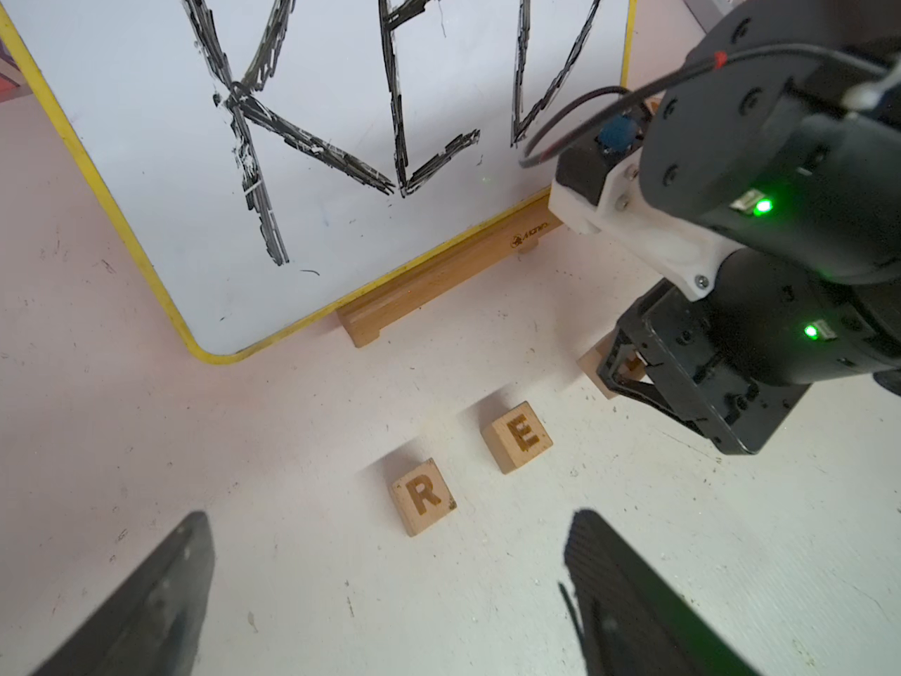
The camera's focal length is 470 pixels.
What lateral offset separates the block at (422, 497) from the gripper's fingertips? 0.8 inches right.
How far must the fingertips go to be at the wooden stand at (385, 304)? 9.0 inches.
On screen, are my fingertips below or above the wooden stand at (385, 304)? Below.
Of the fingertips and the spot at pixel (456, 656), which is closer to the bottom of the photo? The spot at pixel (456, 656).
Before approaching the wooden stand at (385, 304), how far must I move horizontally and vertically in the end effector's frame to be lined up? 0.1 inches left, 2.9 inches down.
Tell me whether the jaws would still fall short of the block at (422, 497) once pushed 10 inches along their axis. No.
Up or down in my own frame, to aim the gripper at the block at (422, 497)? Down.
